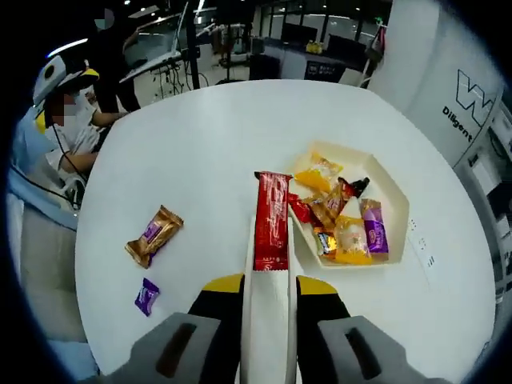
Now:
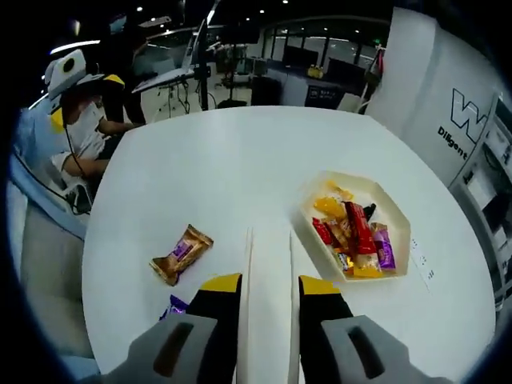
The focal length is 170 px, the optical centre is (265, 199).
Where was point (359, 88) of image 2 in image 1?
[360, 64]
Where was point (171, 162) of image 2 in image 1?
[153, 145]
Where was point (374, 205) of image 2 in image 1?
[367, 179]
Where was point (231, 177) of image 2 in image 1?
[209, 153]
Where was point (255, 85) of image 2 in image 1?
[252, 63]
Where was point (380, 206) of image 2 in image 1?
[374, 180]
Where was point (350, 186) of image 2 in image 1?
[339, 157]
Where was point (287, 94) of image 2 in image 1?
[285, 71]
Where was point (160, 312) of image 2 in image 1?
[135, 296]
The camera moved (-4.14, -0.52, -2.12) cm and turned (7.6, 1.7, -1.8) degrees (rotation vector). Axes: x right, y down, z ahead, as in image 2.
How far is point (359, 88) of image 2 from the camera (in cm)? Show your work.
Match in image 1: (360, 64)
Lens distortion: too large to triangulate
Depth by eye ≈ 177.3 cm
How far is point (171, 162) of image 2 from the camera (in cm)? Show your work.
Match in image 1: (153, 145)
Lens distortion: too large to triangulate
Depth by eye ≈ 30.9 cm
